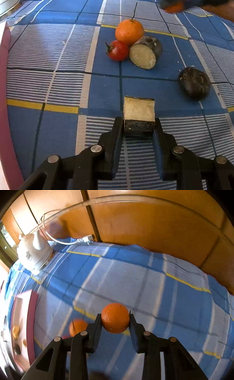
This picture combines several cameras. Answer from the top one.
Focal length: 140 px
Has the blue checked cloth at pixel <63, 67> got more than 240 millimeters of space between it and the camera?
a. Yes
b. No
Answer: b. No
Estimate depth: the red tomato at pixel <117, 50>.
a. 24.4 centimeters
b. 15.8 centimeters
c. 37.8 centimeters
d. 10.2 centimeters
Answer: b. 15.8 centimeters
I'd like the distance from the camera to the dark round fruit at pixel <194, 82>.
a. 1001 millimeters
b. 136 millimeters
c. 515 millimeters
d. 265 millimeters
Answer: b. 136 millimeters
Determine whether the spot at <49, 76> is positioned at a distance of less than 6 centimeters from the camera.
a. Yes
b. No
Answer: b. No
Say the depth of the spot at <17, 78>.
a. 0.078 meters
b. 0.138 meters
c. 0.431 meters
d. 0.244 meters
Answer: b. 0.138 meters
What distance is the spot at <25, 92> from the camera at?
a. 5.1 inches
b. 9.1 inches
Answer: a. 5.1 inches
